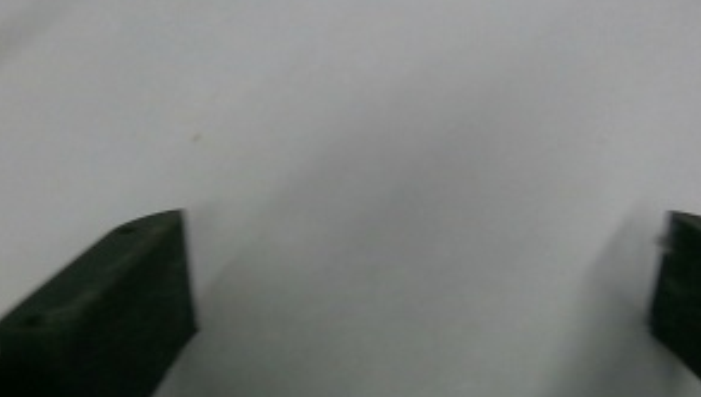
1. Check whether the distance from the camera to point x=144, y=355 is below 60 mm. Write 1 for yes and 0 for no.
0
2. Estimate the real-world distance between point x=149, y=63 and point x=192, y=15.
They're about 17 mm apart.
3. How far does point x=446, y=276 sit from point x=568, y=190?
About 33 mm, straight-line.
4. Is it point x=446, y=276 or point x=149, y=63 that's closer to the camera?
Point x=446, y=276, I think.
